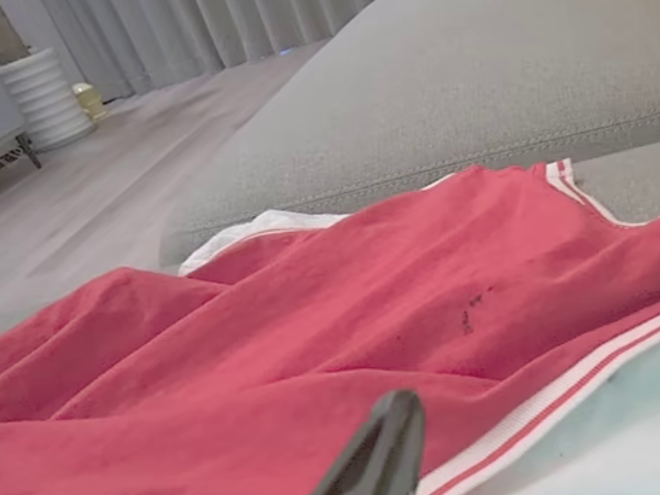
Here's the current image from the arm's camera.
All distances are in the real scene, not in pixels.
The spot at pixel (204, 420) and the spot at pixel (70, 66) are 442.6 cm apart.
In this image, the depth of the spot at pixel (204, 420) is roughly 23.8 cm.
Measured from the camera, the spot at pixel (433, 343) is 22.4 cm away.
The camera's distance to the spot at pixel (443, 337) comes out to 22.4 cm.
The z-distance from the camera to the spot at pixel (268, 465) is 21.0 cm.
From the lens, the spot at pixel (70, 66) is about 437.2 cm away.
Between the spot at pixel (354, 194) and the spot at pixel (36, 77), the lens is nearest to the spot at pixel (354, 194).
